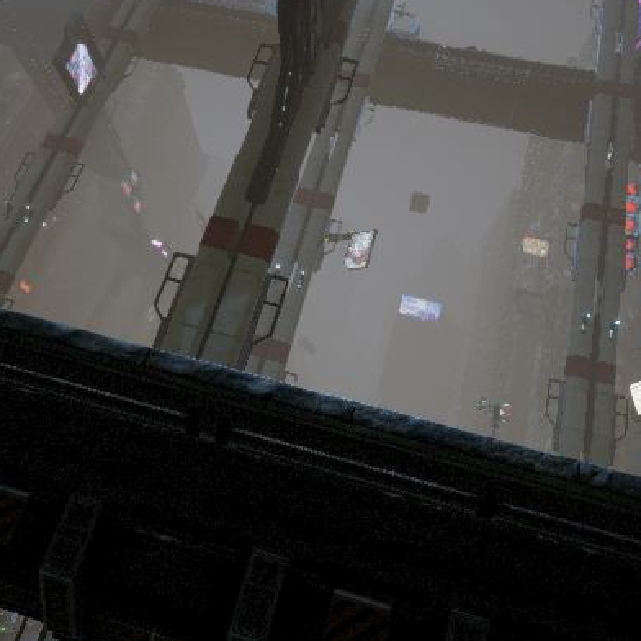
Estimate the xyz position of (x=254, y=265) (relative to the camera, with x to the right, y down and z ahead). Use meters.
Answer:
(-1.99, -1.63, 15.45)

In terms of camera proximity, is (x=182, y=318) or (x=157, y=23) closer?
(x=182, y=318)

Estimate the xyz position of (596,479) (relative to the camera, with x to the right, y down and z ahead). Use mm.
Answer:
(1465, 849, 2843)

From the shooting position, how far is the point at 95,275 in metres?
78.7

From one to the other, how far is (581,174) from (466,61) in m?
39.6

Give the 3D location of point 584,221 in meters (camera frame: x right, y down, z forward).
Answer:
(14.18, -5.35, 28.68)

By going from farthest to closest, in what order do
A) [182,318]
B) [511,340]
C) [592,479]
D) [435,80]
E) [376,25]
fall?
[511,340], [435,80], [376,25], [182,318], [592,479]

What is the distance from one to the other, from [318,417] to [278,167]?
14.3 meters

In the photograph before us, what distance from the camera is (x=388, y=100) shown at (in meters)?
38.9

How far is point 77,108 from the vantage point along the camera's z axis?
3115 cm

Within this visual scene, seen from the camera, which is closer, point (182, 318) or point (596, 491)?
point (596, 491)

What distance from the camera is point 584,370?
25.5 metres

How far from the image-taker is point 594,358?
84.0ft

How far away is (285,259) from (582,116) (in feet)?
78.2

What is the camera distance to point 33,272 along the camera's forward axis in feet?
211

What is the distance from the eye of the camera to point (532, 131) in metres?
38.4

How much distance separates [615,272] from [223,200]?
21386mm

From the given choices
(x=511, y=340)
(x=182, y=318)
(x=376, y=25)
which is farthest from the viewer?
(x=511, y=340)

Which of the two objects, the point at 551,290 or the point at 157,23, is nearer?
the point at 157,23

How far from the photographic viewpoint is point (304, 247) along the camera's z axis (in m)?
27.9

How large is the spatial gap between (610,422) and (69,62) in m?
33.4

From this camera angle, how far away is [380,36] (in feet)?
110

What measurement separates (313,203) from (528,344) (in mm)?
51846
